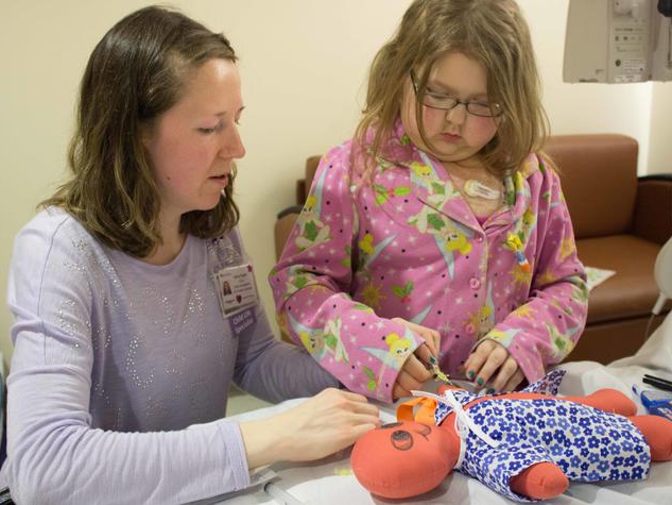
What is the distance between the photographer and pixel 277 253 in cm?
304

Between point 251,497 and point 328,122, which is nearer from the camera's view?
point 251,497

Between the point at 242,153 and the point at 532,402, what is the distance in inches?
22.6

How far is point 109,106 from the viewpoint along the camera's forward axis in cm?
102

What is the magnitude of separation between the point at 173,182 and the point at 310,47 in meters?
2.16

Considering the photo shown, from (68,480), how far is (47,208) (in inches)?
16.8

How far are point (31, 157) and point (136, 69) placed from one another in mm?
1886

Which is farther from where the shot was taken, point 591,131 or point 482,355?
point 591,131

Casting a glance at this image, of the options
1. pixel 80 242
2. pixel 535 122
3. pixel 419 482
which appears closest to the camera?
pixel 419 482

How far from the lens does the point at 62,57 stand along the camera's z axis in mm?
2650

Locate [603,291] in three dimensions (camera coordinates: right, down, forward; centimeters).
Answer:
(106, 16, 275)

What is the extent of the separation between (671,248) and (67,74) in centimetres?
224

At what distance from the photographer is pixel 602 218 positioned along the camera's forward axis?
11.5 ft

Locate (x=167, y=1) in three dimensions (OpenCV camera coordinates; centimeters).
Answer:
(-64, -95, 266)

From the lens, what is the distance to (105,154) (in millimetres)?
1049

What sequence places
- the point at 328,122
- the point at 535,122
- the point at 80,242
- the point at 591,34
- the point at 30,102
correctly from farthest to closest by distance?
the point at 328,122 → the point at 30,102 → the point at 591,34 → the point at 535,122 → the point at 80,242

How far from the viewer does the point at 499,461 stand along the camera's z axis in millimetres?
827

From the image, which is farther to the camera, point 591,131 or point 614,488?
point 591,131

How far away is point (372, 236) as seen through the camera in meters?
1.27

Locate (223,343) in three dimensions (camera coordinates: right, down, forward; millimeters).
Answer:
(-196, 159, 1218)

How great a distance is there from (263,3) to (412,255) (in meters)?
2.05

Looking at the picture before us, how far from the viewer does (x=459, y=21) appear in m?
1.16

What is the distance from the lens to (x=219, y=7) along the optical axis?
287 centimetres
